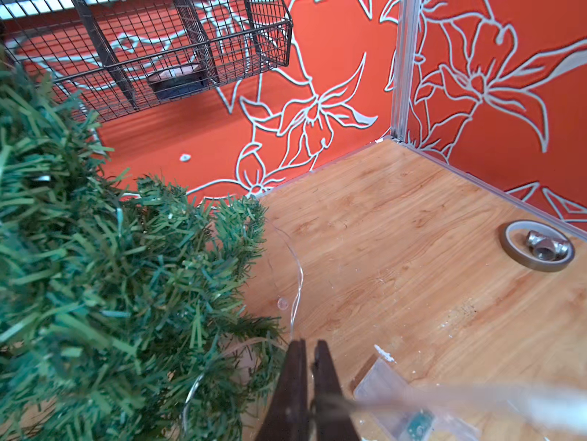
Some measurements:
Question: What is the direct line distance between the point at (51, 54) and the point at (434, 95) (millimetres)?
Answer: 728

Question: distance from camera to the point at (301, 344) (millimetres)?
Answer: 90

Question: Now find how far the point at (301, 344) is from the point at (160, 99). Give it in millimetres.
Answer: 359

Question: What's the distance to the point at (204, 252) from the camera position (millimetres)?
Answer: 143

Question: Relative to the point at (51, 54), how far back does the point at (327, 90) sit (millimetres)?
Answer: 224

